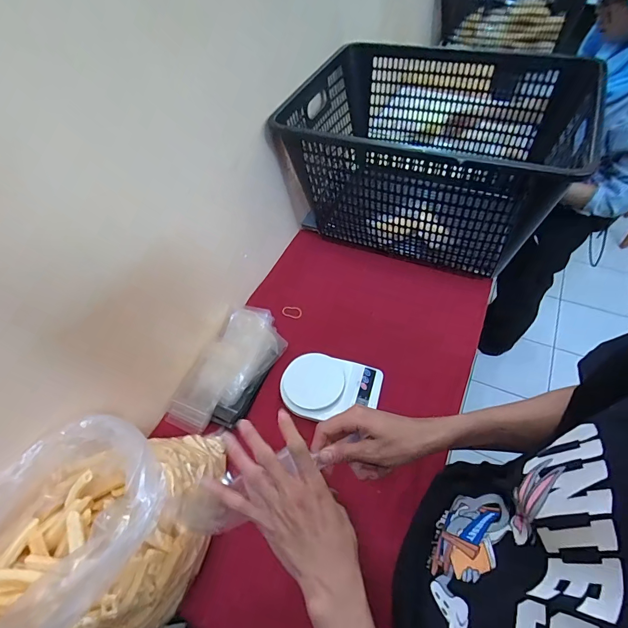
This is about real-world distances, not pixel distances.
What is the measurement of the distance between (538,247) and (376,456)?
1.043 metres

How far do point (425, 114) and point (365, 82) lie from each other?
17.4cm

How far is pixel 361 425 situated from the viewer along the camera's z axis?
0.427 meters

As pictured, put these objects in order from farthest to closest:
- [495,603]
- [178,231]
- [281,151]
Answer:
[281,151], [178,231], [495,603]

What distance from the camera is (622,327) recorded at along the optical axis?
183.9cm

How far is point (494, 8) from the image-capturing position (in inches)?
56.65

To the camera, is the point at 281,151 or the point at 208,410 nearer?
the point at 208,410

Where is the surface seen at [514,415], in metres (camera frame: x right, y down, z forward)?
(0.239, 0.121, 0.443)

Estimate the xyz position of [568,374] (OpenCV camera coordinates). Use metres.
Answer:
(1.134, 0.272, 1.656)

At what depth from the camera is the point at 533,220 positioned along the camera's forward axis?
25.88 inches

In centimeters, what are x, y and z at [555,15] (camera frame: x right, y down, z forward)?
(89.8, -111.4, 138.5)

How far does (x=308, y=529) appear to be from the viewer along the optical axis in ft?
1.218

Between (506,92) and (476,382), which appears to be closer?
(506,92)

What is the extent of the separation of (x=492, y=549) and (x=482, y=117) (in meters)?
0.926

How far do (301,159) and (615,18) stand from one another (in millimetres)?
665

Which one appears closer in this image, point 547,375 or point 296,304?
point 296,304

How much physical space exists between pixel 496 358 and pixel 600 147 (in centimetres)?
100.7

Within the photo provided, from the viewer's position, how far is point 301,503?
382 mm

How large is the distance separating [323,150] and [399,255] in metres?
0.298

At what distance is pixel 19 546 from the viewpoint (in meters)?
0.448

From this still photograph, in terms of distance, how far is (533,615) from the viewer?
272 millimetres

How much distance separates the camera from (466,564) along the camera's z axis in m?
0.372

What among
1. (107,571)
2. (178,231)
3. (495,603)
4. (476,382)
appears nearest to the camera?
(495,603)
